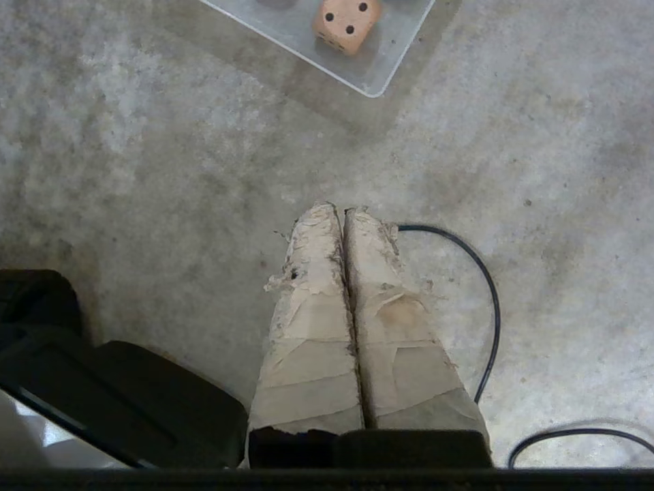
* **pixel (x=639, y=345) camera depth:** 52.9 cm
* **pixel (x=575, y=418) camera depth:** 55.1 cm
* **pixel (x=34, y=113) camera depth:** 45.5 cm
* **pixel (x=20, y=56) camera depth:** 44.0 cm
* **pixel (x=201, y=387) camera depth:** 48.8 cm
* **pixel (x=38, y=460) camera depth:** 27.7 cm
